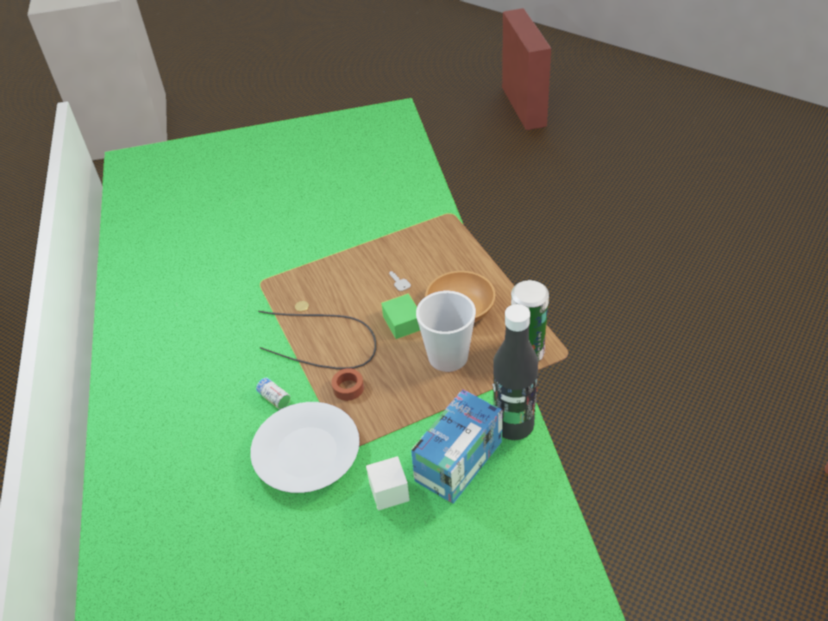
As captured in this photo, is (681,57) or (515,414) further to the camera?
(681,57)

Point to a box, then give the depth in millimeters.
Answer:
[457, 446], 1122 millimeters

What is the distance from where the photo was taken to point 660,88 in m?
3.297

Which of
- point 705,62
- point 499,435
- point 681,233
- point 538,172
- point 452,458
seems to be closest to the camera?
point 452,458

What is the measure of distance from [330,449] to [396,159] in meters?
0.703

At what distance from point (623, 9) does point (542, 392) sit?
1880 mm

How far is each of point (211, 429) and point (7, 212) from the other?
84.62 inches

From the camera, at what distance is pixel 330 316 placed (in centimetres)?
140.4

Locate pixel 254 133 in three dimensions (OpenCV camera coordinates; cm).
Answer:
(-33.8, -37.5, 180.2)

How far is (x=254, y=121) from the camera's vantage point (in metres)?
3.318

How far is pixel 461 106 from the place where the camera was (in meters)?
3.297

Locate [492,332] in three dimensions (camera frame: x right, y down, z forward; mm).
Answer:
(126, 35, 1359)

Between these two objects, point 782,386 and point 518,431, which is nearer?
point 518,431

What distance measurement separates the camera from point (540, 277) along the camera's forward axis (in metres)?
2.611

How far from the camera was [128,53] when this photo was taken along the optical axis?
2943mm

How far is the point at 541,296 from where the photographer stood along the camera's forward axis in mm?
1221

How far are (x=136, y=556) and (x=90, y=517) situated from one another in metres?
0.100

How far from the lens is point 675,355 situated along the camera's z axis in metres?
2.361
